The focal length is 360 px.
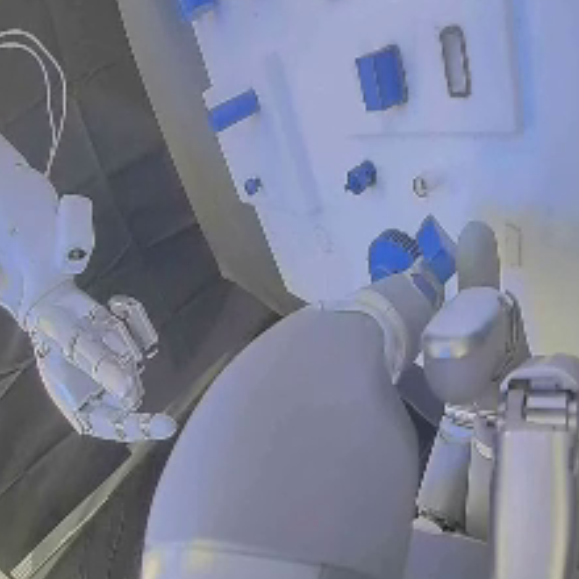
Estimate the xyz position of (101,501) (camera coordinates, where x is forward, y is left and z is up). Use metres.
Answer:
(1.152, 0.717, -0.573)

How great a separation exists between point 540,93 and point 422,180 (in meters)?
0.068

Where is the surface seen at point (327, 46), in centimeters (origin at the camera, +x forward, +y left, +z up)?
(19.2, -1.6, 11.4)

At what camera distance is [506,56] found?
0.338ft

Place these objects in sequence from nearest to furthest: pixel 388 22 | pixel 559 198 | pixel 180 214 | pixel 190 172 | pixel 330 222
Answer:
pixel 559 198 < pixel 388 22 < pixel 330 222 < pixel 190 172 < pixel 180 214

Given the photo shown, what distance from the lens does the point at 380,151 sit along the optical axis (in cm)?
19.9

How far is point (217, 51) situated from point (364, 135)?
0.201m

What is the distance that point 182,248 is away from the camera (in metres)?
1.289

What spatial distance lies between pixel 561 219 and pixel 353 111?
0.409 ft

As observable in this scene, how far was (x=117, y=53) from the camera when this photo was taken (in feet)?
3.164

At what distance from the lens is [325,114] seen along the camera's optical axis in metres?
0.227

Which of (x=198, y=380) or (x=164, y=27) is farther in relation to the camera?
(x=198, y=380)

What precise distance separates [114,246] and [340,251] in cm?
102.7

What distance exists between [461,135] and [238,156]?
0.255 metres

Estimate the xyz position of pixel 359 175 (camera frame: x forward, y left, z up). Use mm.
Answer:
(209, -40, 56)

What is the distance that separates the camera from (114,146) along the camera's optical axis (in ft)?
3.397

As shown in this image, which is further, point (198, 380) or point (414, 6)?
point (198, 380)

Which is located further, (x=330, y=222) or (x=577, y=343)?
(x=330, y=222)

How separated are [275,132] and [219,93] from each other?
0.323ft

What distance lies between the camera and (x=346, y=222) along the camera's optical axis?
0.272 metres

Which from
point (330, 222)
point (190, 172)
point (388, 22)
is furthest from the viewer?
point (190, 172)

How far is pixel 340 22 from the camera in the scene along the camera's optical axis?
0.575 ft

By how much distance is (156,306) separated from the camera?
127.2cm
